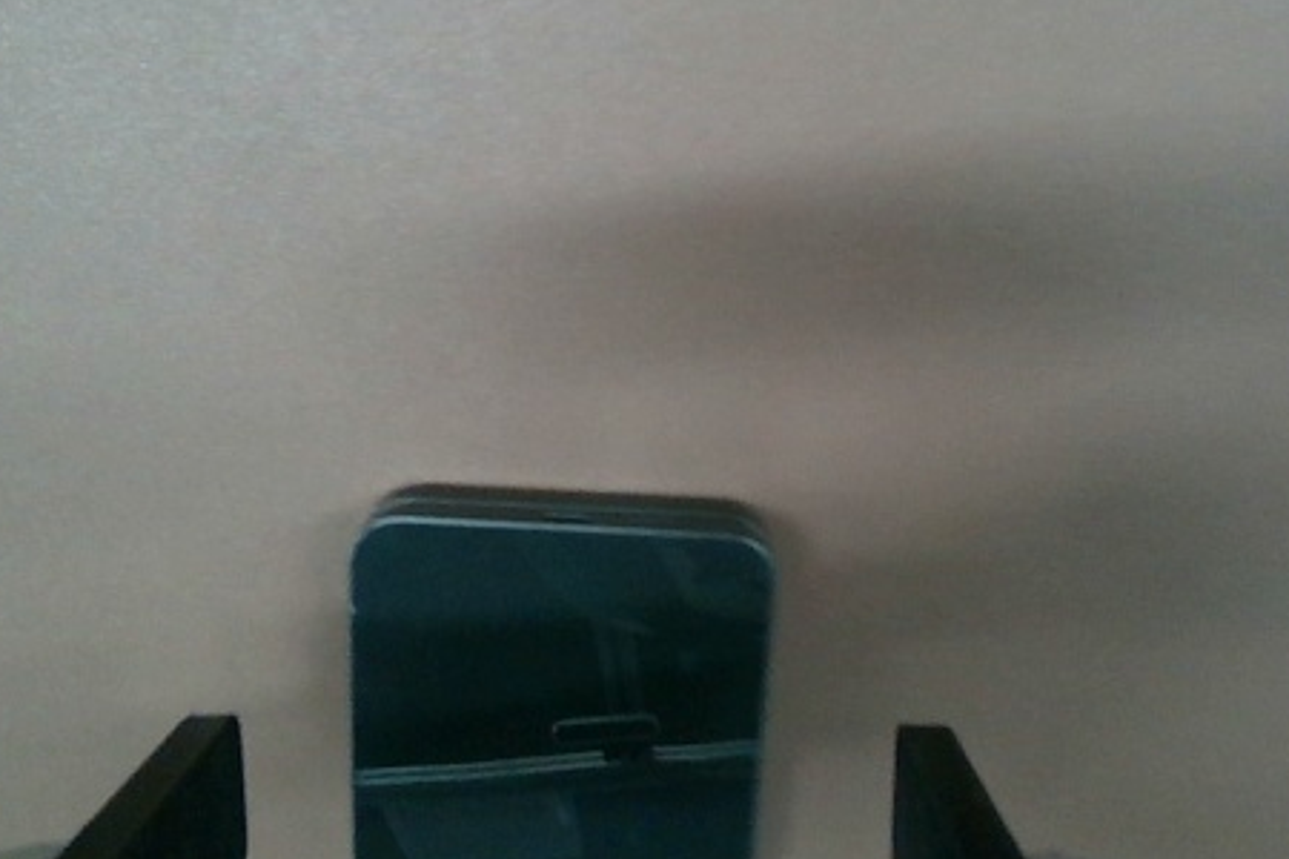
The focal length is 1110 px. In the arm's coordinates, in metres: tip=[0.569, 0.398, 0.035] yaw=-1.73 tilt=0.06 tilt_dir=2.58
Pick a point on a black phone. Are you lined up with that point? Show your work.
Black phone: at (559, 760)
Where the gripper would land: (588, 684)
Gap right in the image ≈ -0.006 m
Gap up in the image ≈ -0.014 m
Image right, in the arm's axes = (cos(yaw), sin(yaw)) = (cos(-1.73), sin(-1.73)) = (-0.159, -0.987)
Image up, in the arm's axes = (-sin(yaw), cos(yaw)) = (0.987, -0.159)
Move = gap right × image right + gap up × image up = -0.006 × (-0.159, -0.987) + (-0.014) × (0.987, -0.159) = (-0.013, 0.008) m
Target = tip + move = (0.569, 0.398) + (-0.013, 0.008) = (0.556, 0.406) m
Length of the move = √((-0.013)² + 0.008²) = 0.015 m
Lined up (within 0.02 m)? 0.015 < 0.02, so yes
